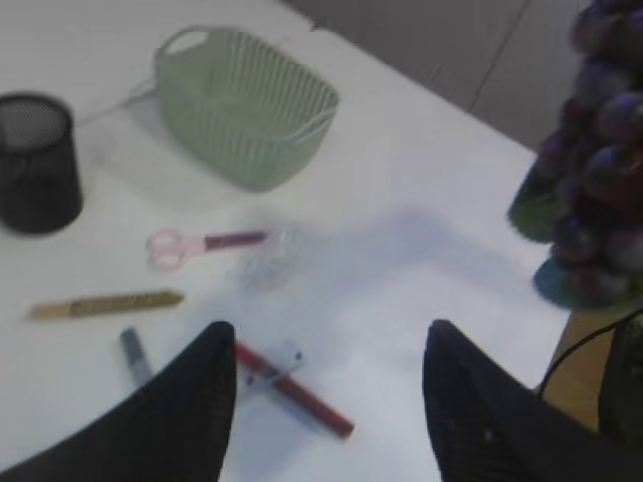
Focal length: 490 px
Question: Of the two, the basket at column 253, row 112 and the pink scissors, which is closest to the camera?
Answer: the pink scissors

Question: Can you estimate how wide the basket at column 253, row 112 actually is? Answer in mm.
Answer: 216 mm

